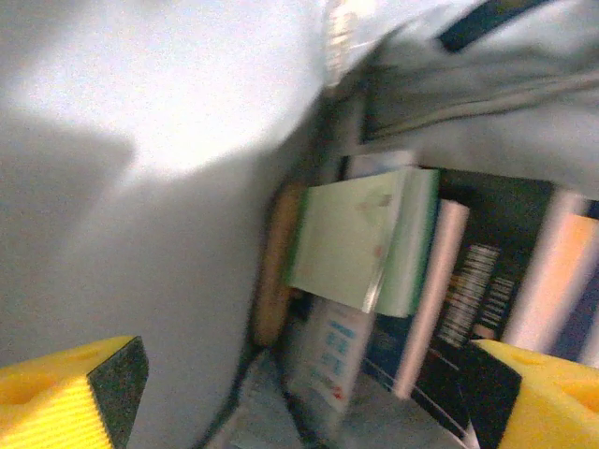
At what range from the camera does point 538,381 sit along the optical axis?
6.8cm

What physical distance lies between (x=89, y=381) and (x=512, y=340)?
0.529 ft

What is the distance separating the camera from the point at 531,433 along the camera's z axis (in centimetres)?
6.7

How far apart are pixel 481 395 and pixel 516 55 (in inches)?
7.77

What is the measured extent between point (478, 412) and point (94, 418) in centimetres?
8.4

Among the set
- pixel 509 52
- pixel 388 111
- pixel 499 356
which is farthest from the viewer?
pixel 388 111

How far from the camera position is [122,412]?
3.30 inches

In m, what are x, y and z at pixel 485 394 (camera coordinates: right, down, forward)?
(0.043, 0.039, 0.083)

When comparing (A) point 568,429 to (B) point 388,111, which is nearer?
(A) point 568,429

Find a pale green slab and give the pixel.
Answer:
[360, 243]

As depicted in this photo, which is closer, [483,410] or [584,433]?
[584,433]

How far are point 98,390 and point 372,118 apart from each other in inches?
9.51

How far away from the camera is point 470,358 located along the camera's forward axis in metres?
0.089

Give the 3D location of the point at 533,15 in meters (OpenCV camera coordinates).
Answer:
(0.127, -0.113, 0.196)

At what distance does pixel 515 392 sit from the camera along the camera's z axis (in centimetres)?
7.2

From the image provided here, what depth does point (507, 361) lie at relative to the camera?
0.250 ft

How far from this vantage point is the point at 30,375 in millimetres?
71

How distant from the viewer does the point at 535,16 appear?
19.6 centimetres
